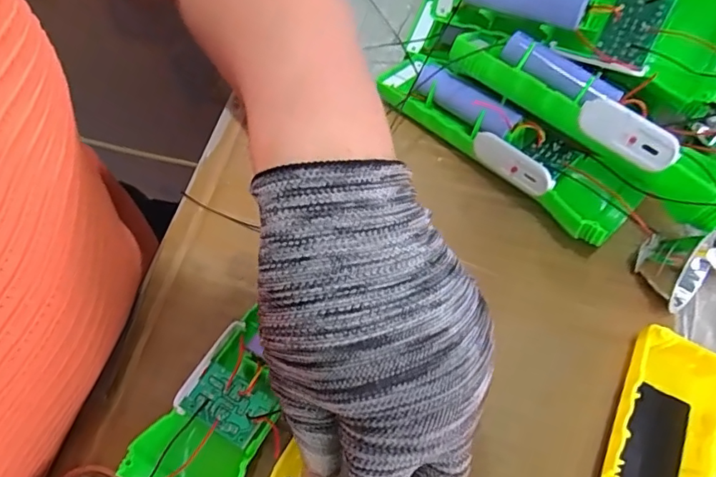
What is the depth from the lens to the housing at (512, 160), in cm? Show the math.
Opposite edges: (394, 66), (620, 227)
Physical size parallel to the image plane ≈ 15.8 cm
Size in pixels = √((620 - 394)² + (227 - 66)²) = 277 px
Focal length ≈ 510 px
Depth = focal length × physical size / size in pixels = 510 × 15.8 / 277 = 29.1 cm
